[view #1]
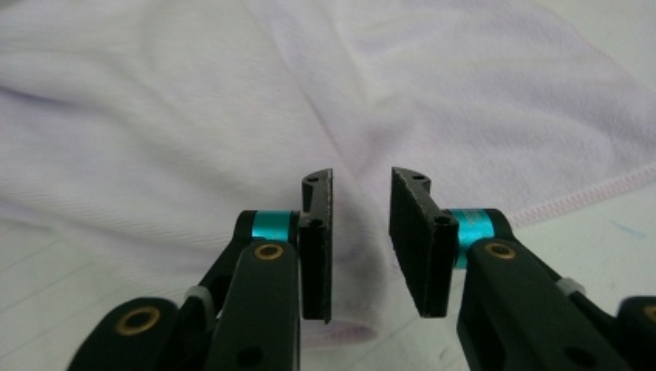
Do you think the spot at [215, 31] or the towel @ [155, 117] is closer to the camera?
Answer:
The towel @ [155, 117] is closest.
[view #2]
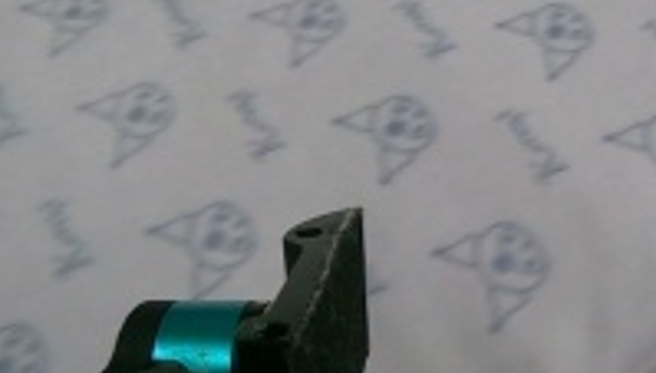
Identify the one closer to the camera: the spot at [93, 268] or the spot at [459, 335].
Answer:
Pretty sure it's the spot at [459, 335].
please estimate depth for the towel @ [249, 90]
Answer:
Roughly 23.2 cm.
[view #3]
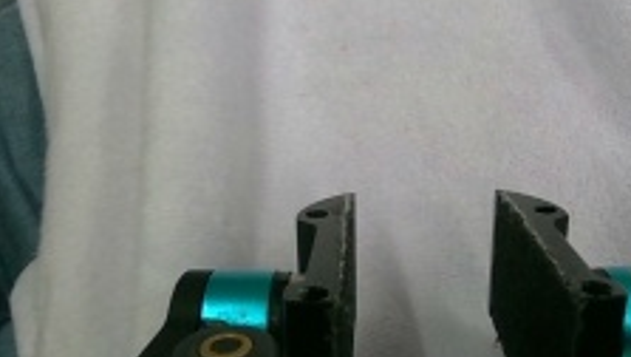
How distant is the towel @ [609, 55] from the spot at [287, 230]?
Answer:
About 9.5 cm, straight-line.
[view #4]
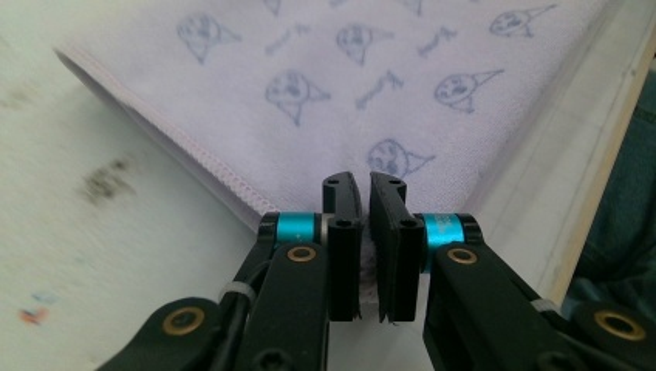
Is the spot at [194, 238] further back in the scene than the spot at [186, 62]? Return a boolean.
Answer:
false
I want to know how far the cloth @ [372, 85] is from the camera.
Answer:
The cloth @ [372, 85] sits about 17.4 cm away.
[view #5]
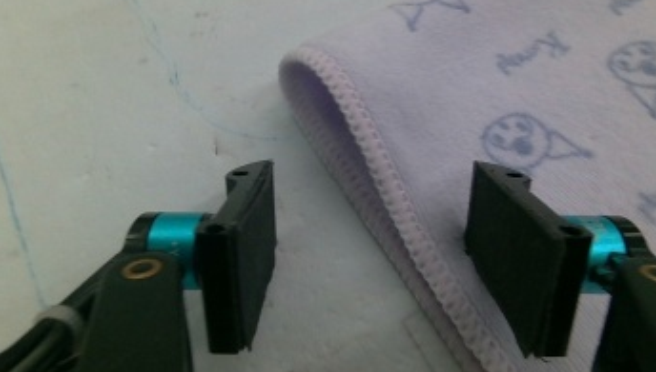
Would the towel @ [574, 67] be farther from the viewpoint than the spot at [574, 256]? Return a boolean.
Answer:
true
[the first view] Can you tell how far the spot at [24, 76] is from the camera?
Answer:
I'd estimate 19.0 cm.
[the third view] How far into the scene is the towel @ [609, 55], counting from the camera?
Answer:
It's about 15.7 cm away.
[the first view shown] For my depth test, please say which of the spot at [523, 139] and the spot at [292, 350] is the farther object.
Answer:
The spot at [523, 139], it's more distant.
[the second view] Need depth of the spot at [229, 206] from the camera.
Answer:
Approximately 21.0 cm.
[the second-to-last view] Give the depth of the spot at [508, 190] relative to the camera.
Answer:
14.8 cm.
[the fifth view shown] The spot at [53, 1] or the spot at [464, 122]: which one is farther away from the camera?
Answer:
It's the spot at [53, 1].
